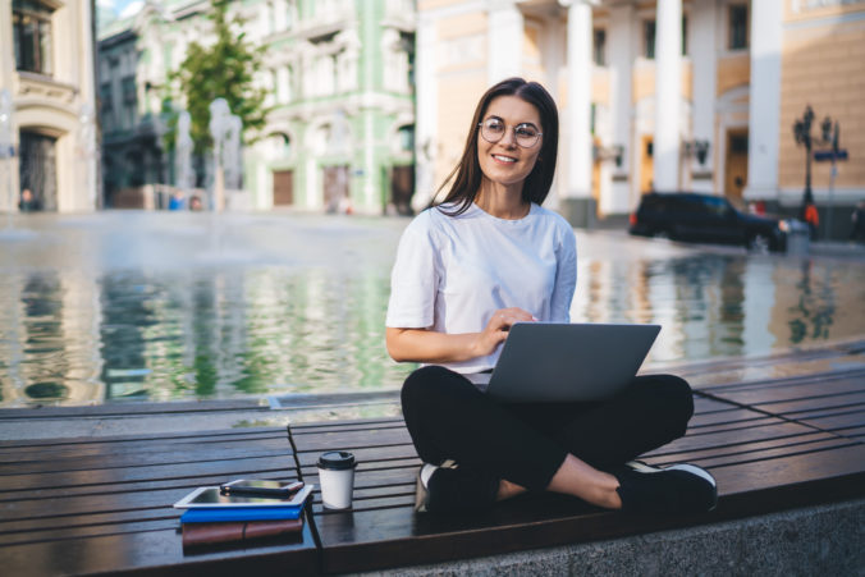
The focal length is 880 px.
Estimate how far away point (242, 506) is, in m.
2.07
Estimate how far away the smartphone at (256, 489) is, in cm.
216.8
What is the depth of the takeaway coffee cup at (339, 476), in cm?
223.8
